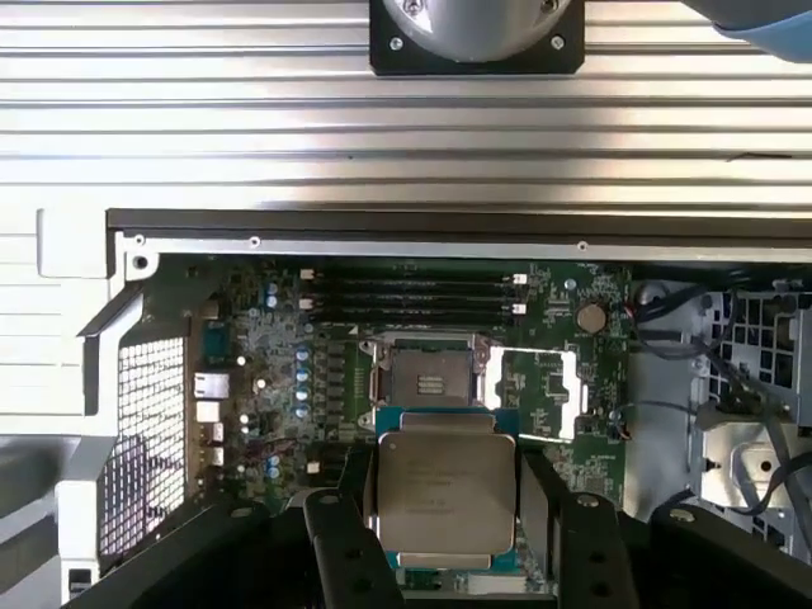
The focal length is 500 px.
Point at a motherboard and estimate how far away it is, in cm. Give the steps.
Pixel: (325, 354)
Edge pixels: (194, 383), (626, 388)
Span in pixels = √((626 - 194)² + (388 - 383)²) = 432 px
Actual span ≈ 30.4 cm
Depth = focal length × actual span / span in pixels = 500 × 30.4 / 432 = 35.2 cm
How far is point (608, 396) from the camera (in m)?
0.365
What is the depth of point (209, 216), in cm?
21.3
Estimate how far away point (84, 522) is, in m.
0.219
